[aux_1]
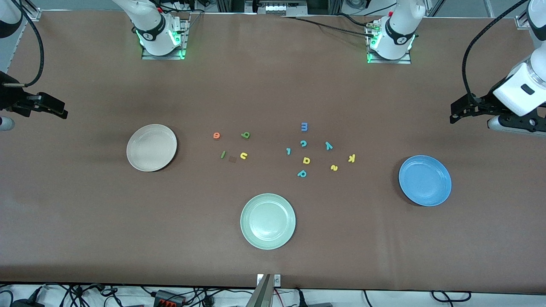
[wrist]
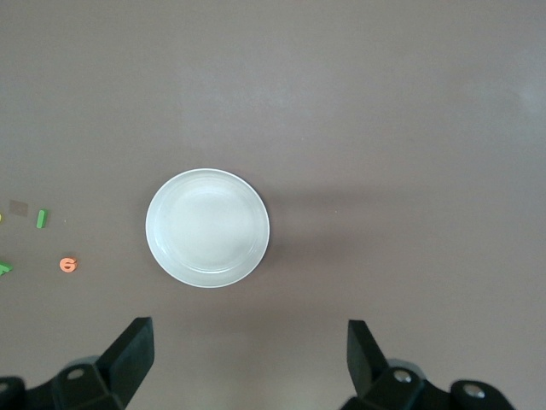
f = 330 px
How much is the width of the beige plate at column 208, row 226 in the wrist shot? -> About 0.199 m
